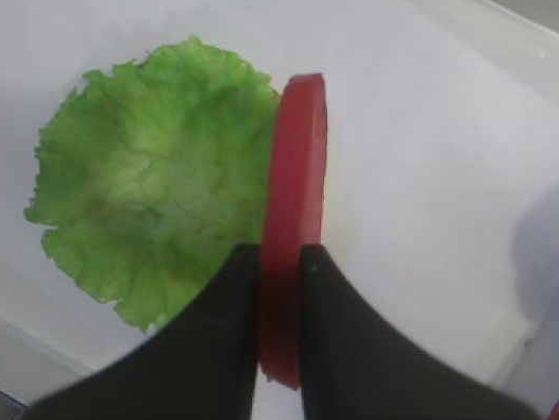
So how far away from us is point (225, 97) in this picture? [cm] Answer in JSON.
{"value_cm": 20.1}
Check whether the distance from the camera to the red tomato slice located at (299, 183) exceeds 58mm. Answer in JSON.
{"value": true}
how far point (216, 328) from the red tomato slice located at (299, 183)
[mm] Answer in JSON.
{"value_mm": 37}
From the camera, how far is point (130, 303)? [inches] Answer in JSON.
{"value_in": 8.7}
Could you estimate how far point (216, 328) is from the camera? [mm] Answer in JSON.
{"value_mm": 81}
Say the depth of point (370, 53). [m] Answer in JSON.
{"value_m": 0.211}
